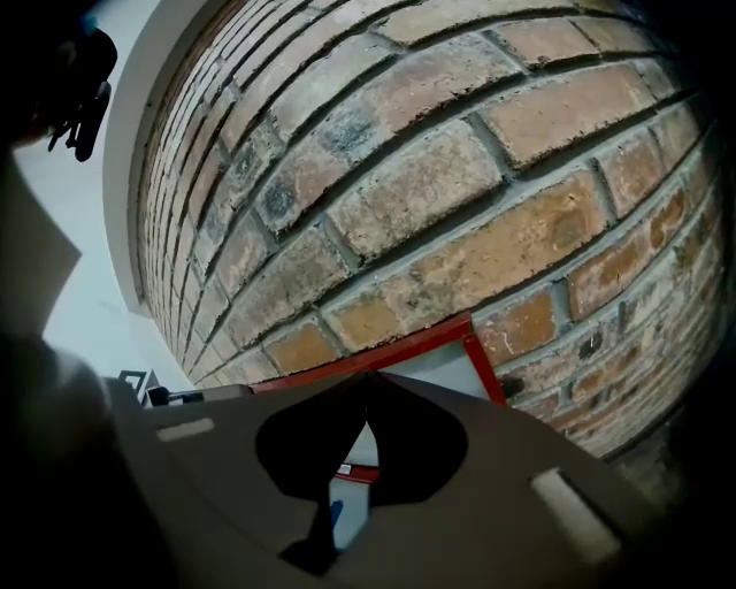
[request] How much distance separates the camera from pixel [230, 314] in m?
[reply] About 0.206 m.
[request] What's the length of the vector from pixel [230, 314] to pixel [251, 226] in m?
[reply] About 0.141 m.
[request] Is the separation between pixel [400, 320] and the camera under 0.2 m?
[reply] Yes.
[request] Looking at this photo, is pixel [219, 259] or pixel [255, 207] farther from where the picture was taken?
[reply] Pixel [219, 259].
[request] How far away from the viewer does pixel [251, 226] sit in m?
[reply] About 0.142 m.
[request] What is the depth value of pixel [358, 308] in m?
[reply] About 0.135 m.
